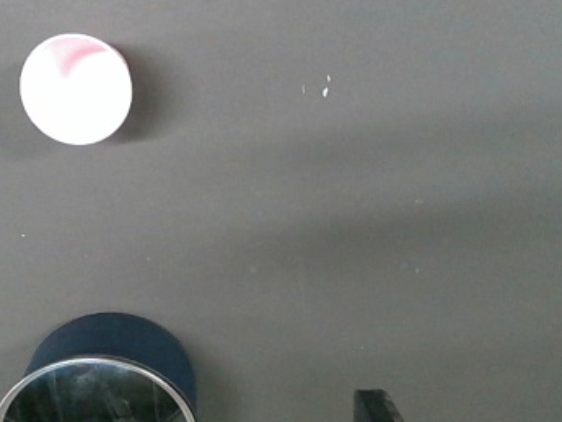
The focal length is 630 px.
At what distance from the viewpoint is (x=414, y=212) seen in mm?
562

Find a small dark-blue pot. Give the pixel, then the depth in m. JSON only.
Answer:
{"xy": [113, 391], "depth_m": 0.518}

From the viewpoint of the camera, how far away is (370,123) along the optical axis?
0.531m

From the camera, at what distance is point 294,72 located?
1.672 feet

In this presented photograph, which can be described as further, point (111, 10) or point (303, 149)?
point (303, 149)

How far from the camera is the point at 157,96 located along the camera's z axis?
0.503m

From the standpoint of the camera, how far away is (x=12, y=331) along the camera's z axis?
552 mm

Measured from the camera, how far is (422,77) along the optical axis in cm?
52.4

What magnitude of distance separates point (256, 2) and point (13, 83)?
204 millimetres

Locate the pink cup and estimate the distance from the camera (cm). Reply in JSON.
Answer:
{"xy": [75, 92], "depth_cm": 43.3}

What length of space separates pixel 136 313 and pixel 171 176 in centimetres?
13.2

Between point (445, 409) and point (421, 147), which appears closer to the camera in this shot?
point (421, 147)

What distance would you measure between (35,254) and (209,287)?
6.13 inches

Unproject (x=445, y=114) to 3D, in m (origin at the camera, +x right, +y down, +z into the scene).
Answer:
(0.134, -0.080, 0.537)

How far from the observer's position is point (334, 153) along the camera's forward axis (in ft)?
1.759

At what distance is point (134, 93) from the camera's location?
499 millimetres

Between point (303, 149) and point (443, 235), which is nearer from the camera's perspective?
point (303, 149)

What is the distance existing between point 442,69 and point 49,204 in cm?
34.4

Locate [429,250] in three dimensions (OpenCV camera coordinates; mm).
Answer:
(129, 34, 575)
